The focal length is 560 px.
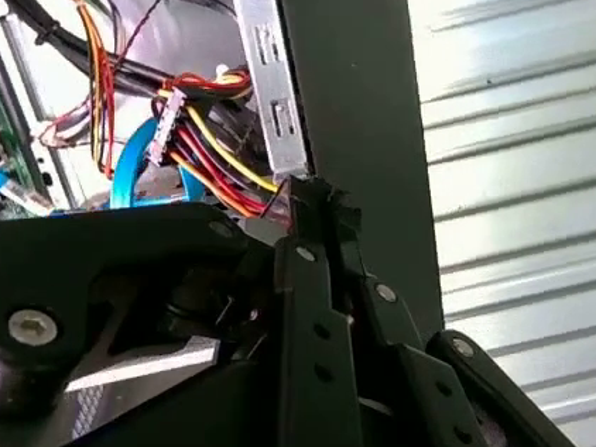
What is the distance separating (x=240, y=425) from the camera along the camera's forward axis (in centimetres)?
7.6

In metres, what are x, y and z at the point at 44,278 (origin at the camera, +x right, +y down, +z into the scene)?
(-0.036, 0.008, 0.077)

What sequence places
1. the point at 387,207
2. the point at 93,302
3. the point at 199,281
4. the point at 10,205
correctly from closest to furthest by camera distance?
the point at 93,302 → the point at 199,281 → the point at 387,207 → the point at 10,205

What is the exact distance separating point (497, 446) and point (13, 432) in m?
0.086

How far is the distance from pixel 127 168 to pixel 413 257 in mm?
102

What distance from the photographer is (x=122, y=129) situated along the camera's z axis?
0.311 metres

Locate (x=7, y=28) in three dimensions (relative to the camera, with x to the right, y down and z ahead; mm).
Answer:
(-161, -108, 307)

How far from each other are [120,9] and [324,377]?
0.287 m

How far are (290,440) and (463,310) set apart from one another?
1.195 ft

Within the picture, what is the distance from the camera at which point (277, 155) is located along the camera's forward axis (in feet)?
0.595

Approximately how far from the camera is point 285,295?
0.326 feet

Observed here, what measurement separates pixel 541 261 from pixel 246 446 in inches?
14.66

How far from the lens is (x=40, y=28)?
258 mm

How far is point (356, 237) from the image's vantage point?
150 millimetres

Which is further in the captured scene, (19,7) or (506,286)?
(506,286)

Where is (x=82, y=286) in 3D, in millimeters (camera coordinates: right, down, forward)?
(-31, 9, 79)

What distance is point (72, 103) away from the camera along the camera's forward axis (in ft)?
1.057

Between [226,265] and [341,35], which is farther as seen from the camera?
[341,35]

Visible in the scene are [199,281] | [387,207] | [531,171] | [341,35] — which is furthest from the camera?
[531,171]

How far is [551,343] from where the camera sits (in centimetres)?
42.5

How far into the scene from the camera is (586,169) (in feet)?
1.242

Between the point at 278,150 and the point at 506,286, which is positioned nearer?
the point at 278,150
